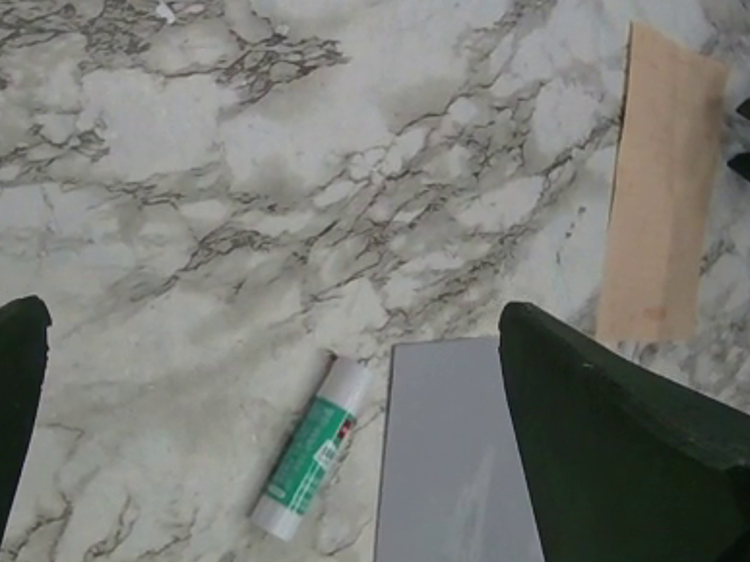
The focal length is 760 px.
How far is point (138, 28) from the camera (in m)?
0.282
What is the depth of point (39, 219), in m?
0.264
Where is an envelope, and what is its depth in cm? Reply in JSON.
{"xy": [665, 194], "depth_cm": 53.9}
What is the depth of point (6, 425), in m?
0.128
